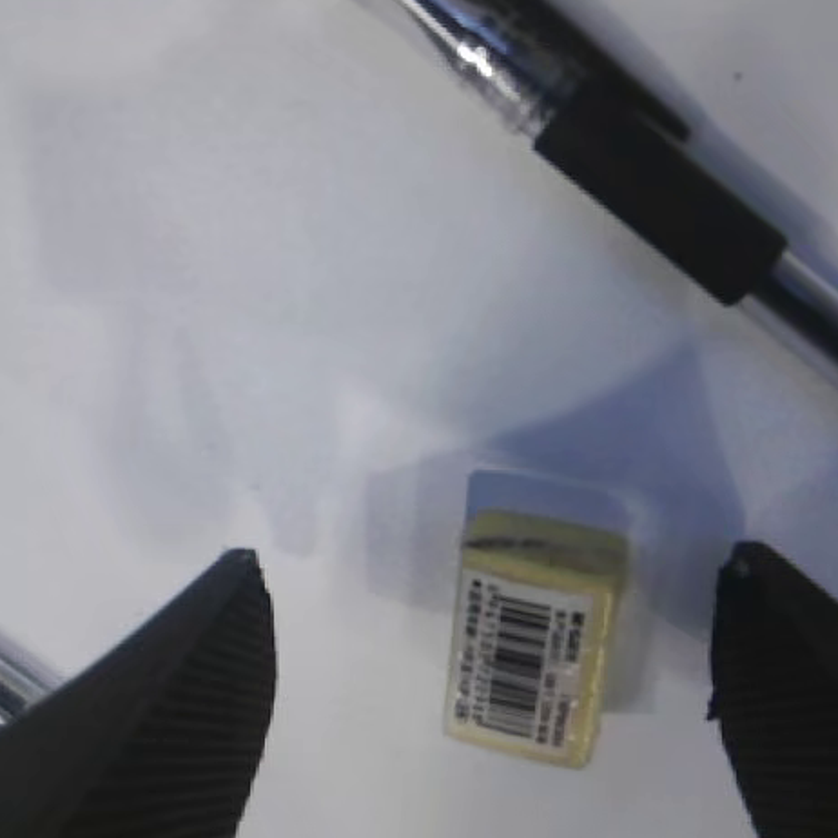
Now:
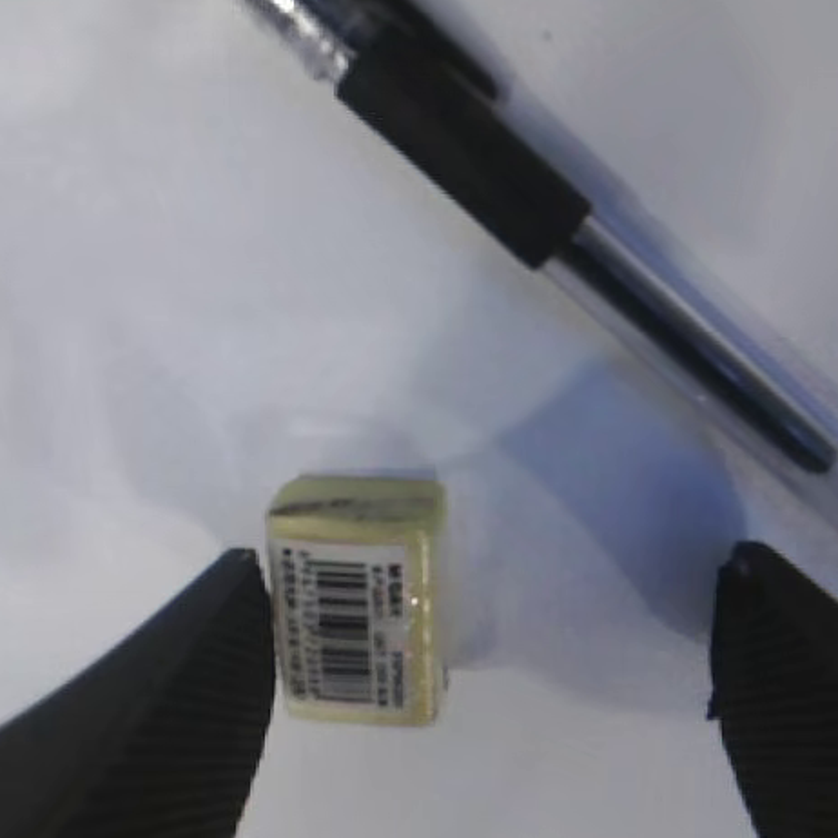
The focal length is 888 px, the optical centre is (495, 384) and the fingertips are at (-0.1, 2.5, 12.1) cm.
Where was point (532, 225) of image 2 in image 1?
[728, 262]
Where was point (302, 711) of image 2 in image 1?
[460, 734]
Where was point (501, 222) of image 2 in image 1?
[697, 263]
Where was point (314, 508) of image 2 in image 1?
[507, 546]
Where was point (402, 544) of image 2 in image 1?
[590, 595]
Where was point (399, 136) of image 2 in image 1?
[596, 187]
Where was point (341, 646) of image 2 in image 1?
[512, 680]
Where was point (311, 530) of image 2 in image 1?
[503, 567]
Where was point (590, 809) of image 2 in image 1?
out of view
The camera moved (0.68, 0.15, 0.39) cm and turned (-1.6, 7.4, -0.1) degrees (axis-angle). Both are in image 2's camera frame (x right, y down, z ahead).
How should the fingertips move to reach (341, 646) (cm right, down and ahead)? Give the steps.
Match in image 1: (512, 680)
Lens distortion: small
With the camera's turn undone = (512, 680) rotated by (1.6, -7.4, 0.1) degrees = (397, 654)
Shift in x = 397 - 341 = 56 px
Pixels from centre = 397 - 495 = -98 px
Depth = (focal length · move right - pixels from centre · move ahead) / shift = (888 · 0.68 - (-98) · 0.39) / 56 = (603.84 - (-38.22)) / 56 = 642.06 / 56 = 11.5 cm
Right of the camera = (x - centre x) · depth / focal length = (341 - 495) · 11.5 / 888 = -2.0 cm
Down from the camera = (y - centre y) · depth / focal length = (646 - 384) · 11.5 / 888 = 3.4 cm
Offset = (right, down, depth) - fingertips = (-2.0, 3.4, 11.5) - (-0.1, 2.5, 12.1) = (-1.9, 0.9, -0.6) cm
Between the fingers? yes
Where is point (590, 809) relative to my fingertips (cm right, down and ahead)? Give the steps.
Match in image 1: out of view, so can't triangulate
Depth by eye ≈ 14.3 cm
Right of the camera = (x - centre x) · depth / focal length = (590 - 495) · 14.3 / 888 = 1.5 cm
Down from the camera = (y - centre y) · depth / focal length = (809 - 384) · 14.3 / 888 = 6.8 cm
Offset = (right, down, depth) - fingertips = (1.5, 6.8, 14.3) - (-0.1, 2.5, 12.1) = (1.6, 4.3, 2.2) cm
Between the fingers? no
